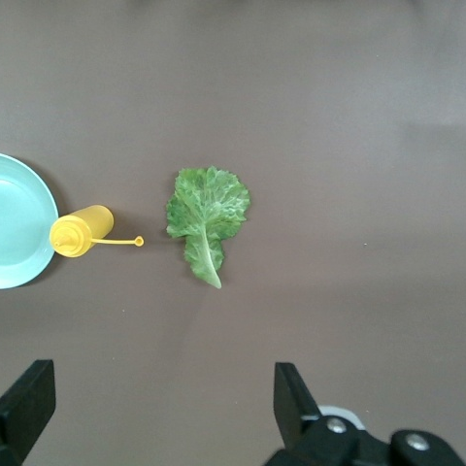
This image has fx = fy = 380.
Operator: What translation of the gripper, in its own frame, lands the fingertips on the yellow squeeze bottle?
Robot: Left by 11.5 centimetres; up by 3.2 centimetres; forward by 25.2 centimetres.
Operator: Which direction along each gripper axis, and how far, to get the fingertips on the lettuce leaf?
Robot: Right by 3.6 centimetres; up by 5.9 centimetres; forward by 38.0 centimetres.
